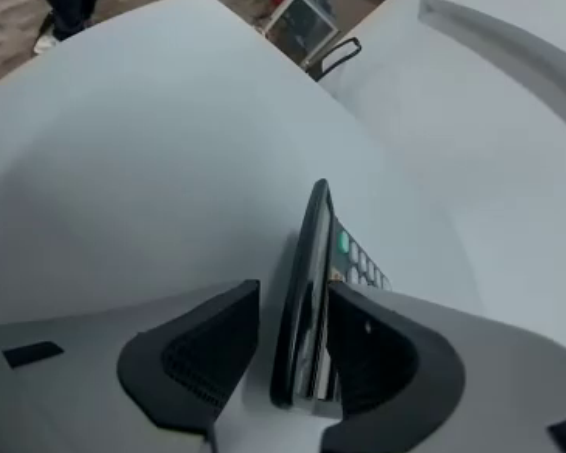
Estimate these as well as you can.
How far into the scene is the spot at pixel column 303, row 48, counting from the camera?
108.5 in

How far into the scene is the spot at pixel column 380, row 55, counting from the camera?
52.5 in

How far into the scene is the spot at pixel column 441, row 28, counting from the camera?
36.2 in

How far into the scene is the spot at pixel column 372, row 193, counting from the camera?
12.8 in

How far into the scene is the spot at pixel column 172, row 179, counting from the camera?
5.2 in

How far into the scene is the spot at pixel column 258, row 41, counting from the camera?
11.0 in

